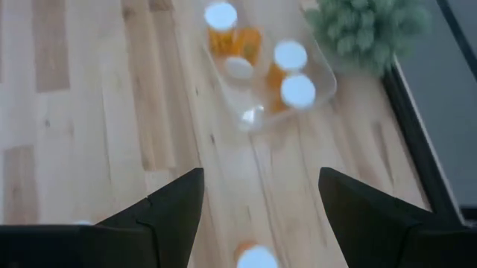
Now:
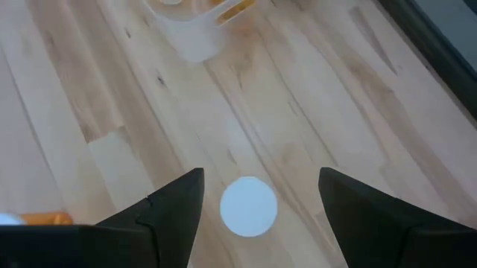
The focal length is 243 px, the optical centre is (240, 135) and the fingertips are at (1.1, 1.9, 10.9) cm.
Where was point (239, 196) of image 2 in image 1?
[252, 262]
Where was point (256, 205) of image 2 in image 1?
out of view
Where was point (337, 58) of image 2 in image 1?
[349, 155]
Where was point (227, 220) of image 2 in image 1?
out of view
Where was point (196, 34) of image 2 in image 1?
[248, 107]
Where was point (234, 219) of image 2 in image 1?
out of view
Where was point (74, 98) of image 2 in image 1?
[143, 134]
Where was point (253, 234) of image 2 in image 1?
out of view
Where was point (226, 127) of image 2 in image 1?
[251, 191]
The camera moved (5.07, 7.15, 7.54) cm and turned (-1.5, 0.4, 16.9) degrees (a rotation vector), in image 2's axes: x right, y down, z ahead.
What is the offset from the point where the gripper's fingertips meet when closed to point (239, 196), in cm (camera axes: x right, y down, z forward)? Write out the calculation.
In image 1: (252, 262)
Lens distortion: small
Without the rotation = (252, 262) rotated by (1.5, -0.4, -16.9) degrees = (285, 245)
Parallax in y = 245 - 196 = 49 px
Pixels from centre = 245 - 135 = 110 px
Depth = (focal length × move down - pixels from centre × move ahead) / parallax = (243 × 7.15 - 110 × 7.54) / 49 = (1737.45 - 829.4) / 49 = 908.05 / 49 = 18.5 cm
Right of the camera = (x - centre x) × depth / focal length = (239 - 240) × 18.5 / 243 = -0.1 cm
Down from the camera = (y - centre y) × depth / focal length = (196 - 135) × 18.5 / 243 = 4.6 cm
Offset = (right, down, depth) - fingertips = (-0.1, 4.6, 18.5) - (1.1, 1.9, 10.9) = (-1.2, 2.7, 7.6) cm
Would the fingertips close on that exact spot? no
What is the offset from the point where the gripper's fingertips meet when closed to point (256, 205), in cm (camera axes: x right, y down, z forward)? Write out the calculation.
In image 1: out of view, so can't triangulate
Depth by eye ≈ 19.3 cm
Right of the camera = (x - centre x) × depth / focal length = (256 - 240) × 19.3 / 243 = 1.3 cm
Down from the camera = (y - centre y) × depth / focal length = (205 - 135) × 19.3 / 243 = 5.6 cm
Offset = (right, down, depth) - fingertips = (1.3, 5.6, 19.3) - (1.1, 1.9, 10.9) = (0.2, 3.7, 8.4) cm
Would the fingertips close on that exact spot? no
